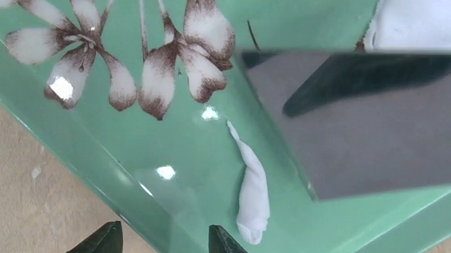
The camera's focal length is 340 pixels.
### Is the green flowered tray located at (x=190, y=152) on the gripper's right or left side?
right

### Depth of the green flowered tray located at (x=190, y=152) from the viewer in inches? Round it.
6 in

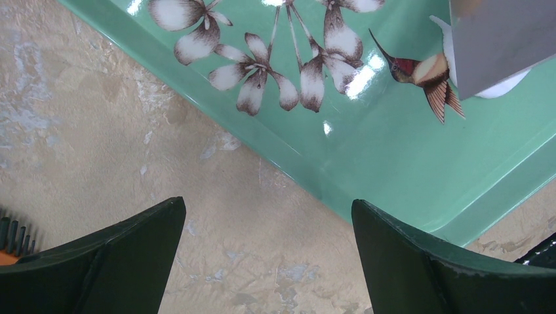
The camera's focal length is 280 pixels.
### Is the dough located at (x=505, y=90) on the gripper's right or left side?
right

### Depth of the dough located at (x=505, y=90) from the viewer in inches? Round it.
7 in

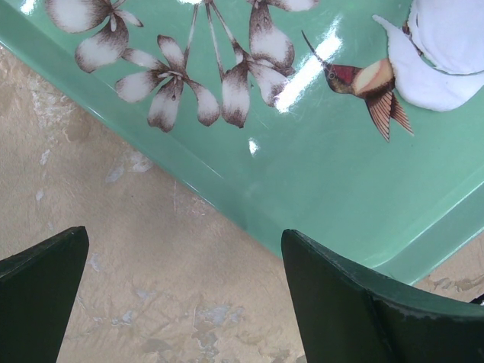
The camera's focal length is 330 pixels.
### Is the dough located at (x=456, y=49) on the gripper's right or left side?
right

### Depth of the dough located at (x=456, y=49) from the viewer in inches? Round it.
6 in

